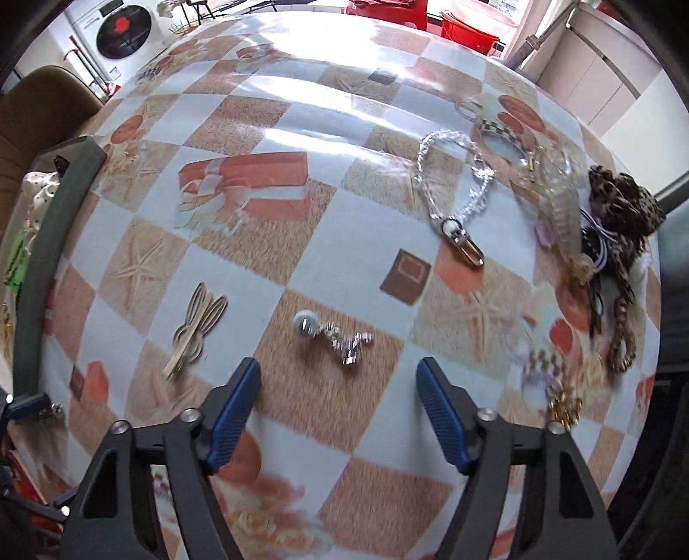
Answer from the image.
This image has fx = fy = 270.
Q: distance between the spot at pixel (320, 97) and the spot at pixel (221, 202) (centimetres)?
Best guess: 11.2 centimeters.
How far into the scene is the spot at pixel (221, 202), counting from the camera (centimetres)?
Maybe 14.3 centimeters.
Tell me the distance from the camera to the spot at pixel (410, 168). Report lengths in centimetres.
Close to 14.6 centimeters.
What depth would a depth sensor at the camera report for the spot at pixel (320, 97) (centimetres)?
I'd estimate 16.1 centimeters.
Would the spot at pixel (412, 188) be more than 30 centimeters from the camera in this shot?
No.
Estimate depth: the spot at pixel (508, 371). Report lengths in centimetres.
It's roughly 12.2 centimeters from the lens.
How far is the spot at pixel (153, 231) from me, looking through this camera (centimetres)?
Maybe 14.0 centimeters.
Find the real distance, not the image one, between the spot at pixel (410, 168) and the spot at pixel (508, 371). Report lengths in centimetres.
I'd say 13.3 centimeters.
